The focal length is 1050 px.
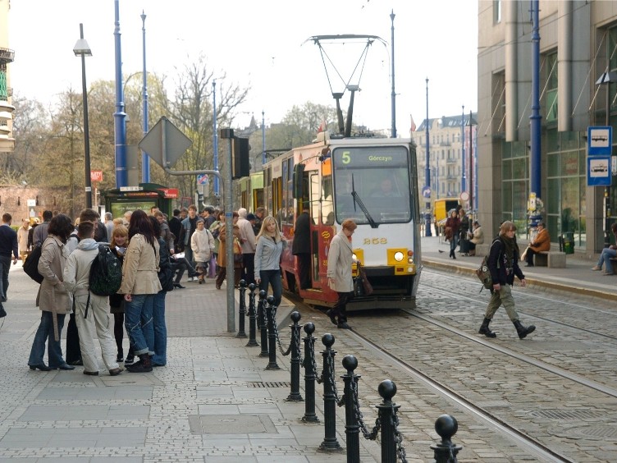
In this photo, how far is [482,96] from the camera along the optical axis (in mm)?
41615

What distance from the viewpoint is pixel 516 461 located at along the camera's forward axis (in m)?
7.36

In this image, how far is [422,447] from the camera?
7.83 m

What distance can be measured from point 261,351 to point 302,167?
21.7ft

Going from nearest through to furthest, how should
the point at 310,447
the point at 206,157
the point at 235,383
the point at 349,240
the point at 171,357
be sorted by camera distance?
the point at 310,447
the point at 235,383
the point at 171,357
the point at 349,240
the point at 206,157

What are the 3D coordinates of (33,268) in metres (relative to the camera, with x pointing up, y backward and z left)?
(-0.39, -11.15, 2.93)

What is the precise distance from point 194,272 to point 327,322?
8.68m

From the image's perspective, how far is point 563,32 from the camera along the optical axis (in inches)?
1248

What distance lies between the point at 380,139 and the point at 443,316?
3169 mm

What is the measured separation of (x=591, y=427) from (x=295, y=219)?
11067mm

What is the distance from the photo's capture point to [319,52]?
71.3 ft

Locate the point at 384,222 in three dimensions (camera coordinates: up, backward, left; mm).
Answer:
(144, -17579, -1269)

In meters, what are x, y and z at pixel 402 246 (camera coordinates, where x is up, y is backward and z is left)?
(-0.25, -17.57, -1.57)

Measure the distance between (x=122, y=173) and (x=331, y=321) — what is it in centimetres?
1767

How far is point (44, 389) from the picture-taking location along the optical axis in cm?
988

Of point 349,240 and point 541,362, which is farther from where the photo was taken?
point 349,240

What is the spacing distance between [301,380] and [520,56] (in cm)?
2791

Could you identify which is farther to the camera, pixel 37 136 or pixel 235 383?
pixel 37 136

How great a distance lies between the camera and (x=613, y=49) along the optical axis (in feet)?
101

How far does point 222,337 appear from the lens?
14284mm

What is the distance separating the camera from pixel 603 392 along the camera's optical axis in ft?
33.0

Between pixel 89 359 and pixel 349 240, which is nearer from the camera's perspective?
pixel 89 359

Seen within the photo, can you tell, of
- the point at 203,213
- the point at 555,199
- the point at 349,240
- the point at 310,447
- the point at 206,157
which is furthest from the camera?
the point at 206,157
